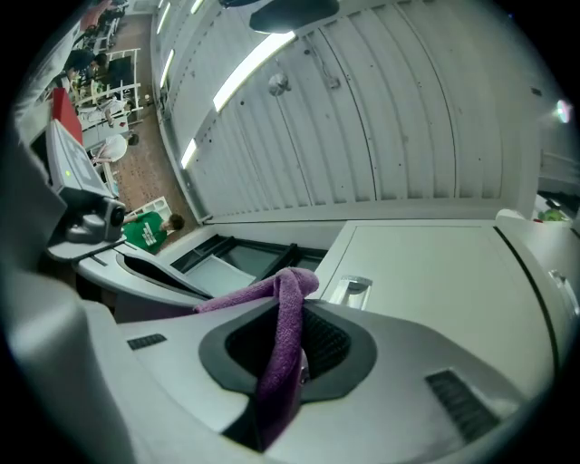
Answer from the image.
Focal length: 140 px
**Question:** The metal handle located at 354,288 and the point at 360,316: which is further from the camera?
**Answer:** the metal handle located at 354,288

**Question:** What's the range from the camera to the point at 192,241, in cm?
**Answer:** 278.5 cm

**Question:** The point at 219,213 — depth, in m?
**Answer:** 3.197 m

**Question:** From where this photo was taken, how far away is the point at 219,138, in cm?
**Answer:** 188.4 cm

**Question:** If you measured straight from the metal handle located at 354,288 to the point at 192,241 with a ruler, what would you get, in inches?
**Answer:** 140.3 in

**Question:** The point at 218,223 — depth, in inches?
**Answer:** 112.9 in

